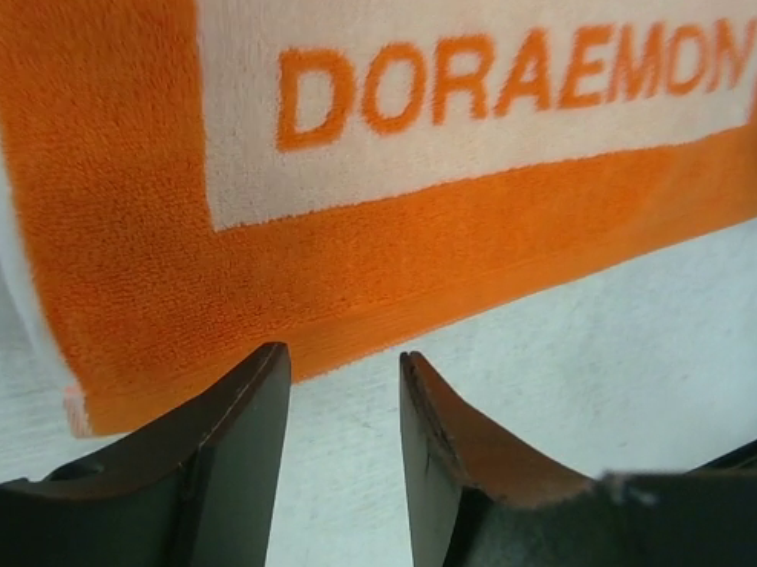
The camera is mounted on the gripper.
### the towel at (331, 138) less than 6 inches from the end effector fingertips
yes

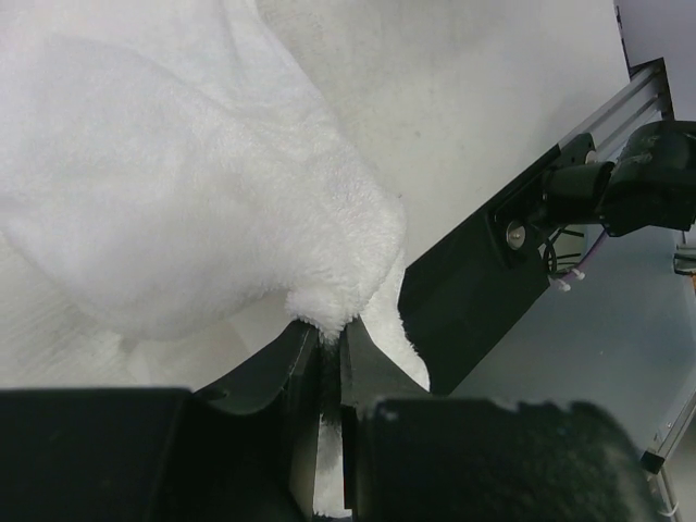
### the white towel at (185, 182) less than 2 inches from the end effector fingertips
no

